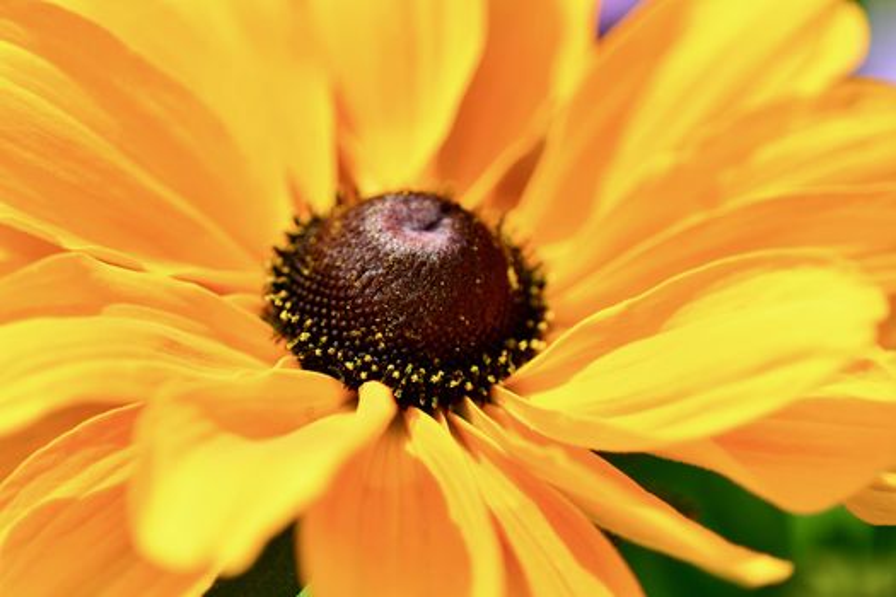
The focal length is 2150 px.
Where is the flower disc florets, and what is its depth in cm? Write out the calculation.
Pixel: (407, 299)
Edge pixels: (273, 275), (543, 326)
Apparent size = sqrt((543 - 273)**2 + (326 - 275)**2) = 275 px
Real size ~ 2.0 cm
Depth = focal length * real size / apparent size = 2150 * 2.0 / 275 = 15.6 cm
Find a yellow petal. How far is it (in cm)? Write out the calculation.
Pixel: (707, 359)
Edge pixels: (523, 417), (881, 297)
Apparent size = sqrt((881 - 523)**2 + (417 - 297)**2) = 378 px
Real size ~ 2.4 cm
Depth = focal length * real size / apparent size = 2150 * 2.4 / 378 = 13.7 cm
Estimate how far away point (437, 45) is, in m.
0.174
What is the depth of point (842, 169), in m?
0.158
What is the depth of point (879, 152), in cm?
15.7
